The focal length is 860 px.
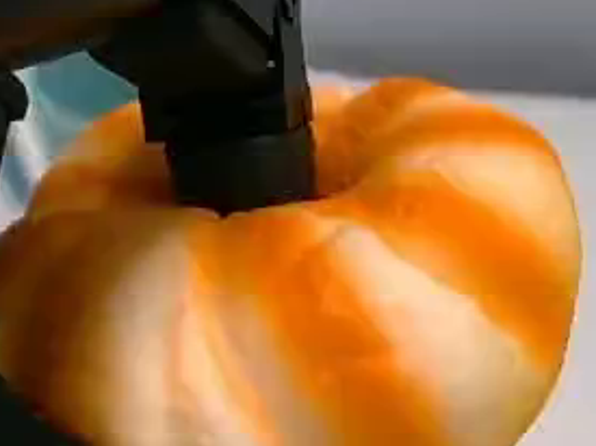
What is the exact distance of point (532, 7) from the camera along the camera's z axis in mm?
393

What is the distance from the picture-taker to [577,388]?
27.2 cm

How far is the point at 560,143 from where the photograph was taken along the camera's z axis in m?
0.356

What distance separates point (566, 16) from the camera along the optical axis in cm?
39.3

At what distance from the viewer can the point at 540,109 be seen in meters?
0.372

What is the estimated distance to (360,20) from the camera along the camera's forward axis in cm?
40.8
